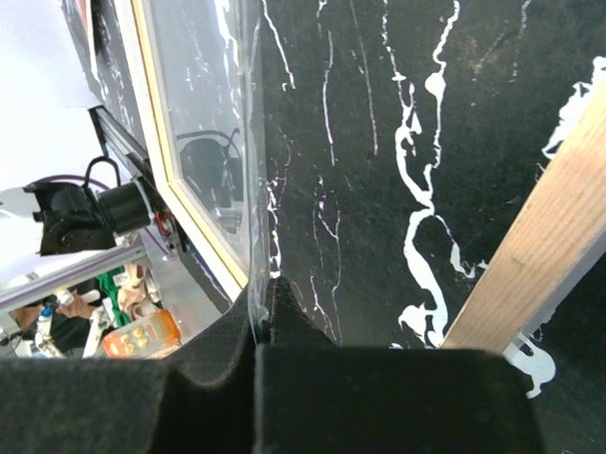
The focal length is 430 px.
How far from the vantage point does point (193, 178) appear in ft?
1.243

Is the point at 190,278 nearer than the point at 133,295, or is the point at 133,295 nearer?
the point at 190,278

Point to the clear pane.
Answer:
(216,112)

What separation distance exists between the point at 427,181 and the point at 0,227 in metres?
0.482

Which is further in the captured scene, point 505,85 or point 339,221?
point 339,221

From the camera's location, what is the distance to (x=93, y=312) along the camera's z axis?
58.44 inches

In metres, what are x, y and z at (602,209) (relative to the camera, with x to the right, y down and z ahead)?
(0.057, -0.003, 0.083)

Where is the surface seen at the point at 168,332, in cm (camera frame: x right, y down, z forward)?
(-28.4, 22.3, 89.4)

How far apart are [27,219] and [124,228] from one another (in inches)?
4.33

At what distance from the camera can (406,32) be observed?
0.131 meters

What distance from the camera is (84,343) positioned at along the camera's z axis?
4.891 ft

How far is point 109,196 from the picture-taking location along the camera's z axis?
0.539 m

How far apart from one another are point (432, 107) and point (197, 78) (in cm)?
19.7

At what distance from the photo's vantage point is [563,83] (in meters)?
0.100

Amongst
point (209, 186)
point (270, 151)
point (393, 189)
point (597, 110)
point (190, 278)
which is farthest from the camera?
point (190, 278)

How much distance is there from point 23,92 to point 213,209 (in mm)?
543

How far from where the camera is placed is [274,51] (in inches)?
7.69

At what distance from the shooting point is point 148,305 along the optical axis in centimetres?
105.8
